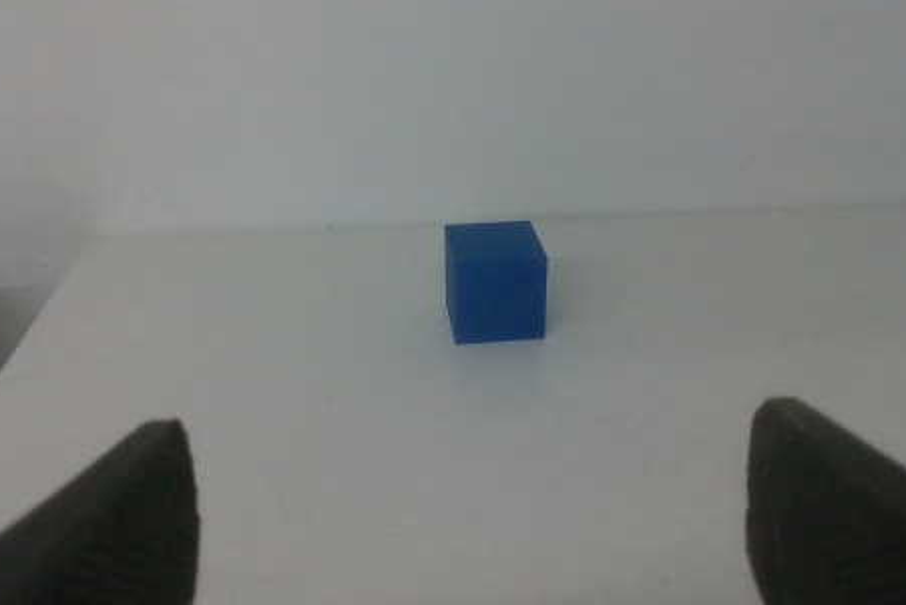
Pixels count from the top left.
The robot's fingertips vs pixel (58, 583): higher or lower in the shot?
Higher.
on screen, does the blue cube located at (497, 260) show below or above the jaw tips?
Above.
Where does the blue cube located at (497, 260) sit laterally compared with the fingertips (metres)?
0.021 metres to the right.
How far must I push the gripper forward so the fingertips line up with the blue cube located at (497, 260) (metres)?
0.345 metres.
